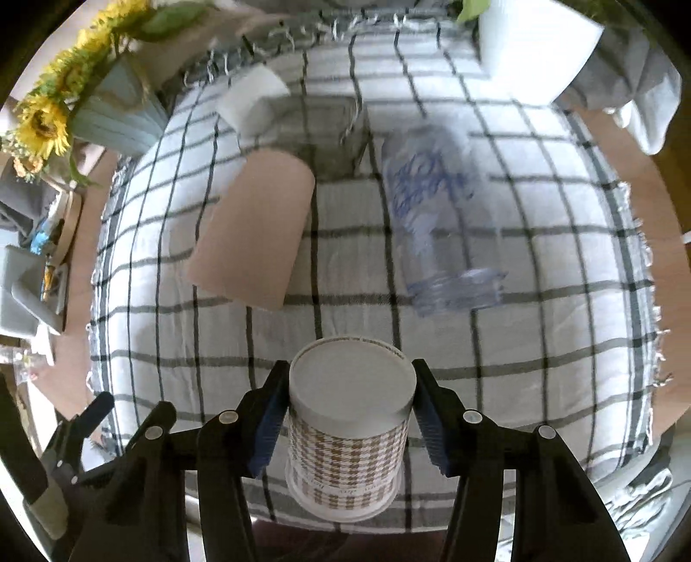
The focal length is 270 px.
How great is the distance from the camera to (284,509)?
0.18 m

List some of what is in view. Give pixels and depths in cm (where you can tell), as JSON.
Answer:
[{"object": "pink cup", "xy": [255, 228], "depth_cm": 15.1}, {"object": "glass container", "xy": [332, 129]}]

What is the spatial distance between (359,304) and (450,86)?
0.861 ft

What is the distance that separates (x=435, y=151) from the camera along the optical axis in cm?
12.9

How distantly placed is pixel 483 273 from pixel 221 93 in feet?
1.35

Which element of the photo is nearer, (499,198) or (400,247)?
(400,247)

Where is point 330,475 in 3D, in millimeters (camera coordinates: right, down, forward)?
(-7, 72, 90)

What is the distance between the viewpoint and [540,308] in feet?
0.55

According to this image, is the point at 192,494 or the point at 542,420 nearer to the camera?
the point at 542,420

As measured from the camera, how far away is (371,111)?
0.723 ft

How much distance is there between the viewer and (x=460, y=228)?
0.417ft

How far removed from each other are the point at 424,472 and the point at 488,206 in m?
0.19

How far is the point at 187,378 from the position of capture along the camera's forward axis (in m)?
0.21

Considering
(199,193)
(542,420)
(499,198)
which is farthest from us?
(199,193)

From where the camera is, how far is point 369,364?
0.10 m

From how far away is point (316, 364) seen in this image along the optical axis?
0.10 m

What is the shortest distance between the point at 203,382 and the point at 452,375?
208mm

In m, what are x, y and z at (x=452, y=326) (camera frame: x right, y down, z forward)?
(0.074, 0.021, 0.180)
